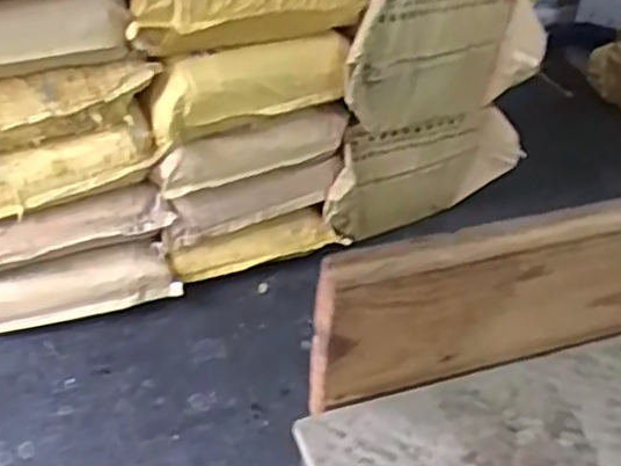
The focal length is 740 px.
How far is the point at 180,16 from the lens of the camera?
46.89 inches

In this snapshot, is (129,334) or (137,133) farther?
(129,334)

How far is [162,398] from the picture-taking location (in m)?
1.31

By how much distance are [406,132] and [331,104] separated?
0.638 ft

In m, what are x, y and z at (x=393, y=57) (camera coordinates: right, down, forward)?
(0.155, -0.328, 1.379)

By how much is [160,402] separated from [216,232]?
1.147 feet

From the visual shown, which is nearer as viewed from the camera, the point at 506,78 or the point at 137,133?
the point at 137,133

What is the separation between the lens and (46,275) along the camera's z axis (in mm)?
1351

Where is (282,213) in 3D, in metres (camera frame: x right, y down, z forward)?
(-0.059, -0.040, 1.521)

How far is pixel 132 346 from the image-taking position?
55.14 inches

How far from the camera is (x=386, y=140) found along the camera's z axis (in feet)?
5.06

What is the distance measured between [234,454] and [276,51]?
2.295 feet

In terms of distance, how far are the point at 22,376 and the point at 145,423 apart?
0.853 feet

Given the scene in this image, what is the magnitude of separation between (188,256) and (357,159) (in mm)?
404

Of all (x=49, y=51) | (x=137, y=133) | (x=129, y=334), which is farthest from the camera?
(x=129, y=334)

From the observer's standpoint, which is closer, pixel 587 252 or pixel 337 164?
pixel 587 252

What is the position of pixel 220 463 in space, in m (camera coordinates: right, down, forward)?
(-0.147, 0.374, 1.219)

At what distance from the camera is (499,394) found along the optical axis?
0.43 meters

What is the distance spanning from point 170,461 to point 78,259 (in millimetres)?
406

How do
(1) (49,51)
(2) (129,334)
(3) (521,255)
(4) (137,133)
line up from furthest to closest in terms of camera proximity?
(2) (129,334), (4) (137,133), (1) (49,51), (3) (521,255)

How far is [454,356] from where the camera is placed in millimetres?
432

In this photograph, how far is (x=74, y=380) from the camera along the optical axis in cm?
134.5

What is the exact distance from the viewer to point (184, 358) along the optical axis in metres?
1.42
